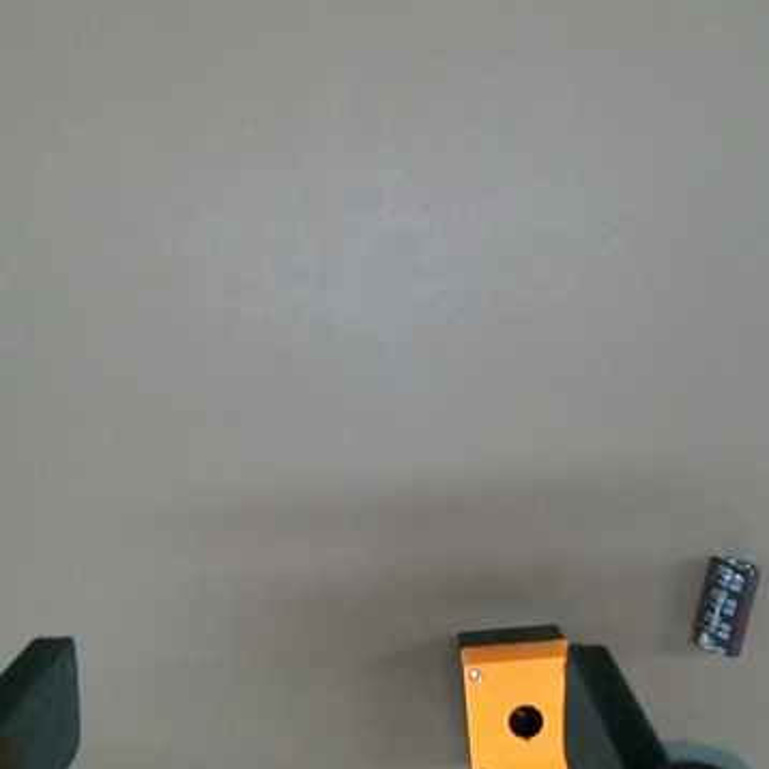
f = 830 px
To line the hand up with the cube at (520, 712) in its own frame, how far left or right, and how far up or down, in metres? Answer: 0.102 metres to the right, then 0.205 metres down
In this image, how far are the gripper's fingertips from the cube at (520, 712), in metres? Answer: about 0.413 metres
